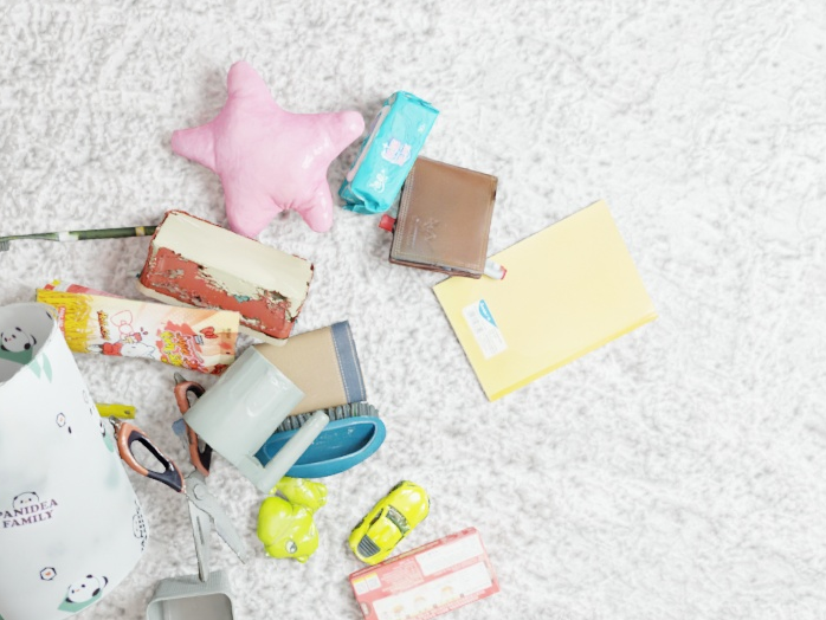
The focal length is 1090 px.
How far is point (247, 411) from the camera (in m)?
1.071
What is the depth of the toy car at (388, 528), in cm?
119.0
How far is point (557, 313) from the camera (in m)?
1.172
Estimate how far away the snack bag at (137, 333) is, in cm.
112.3
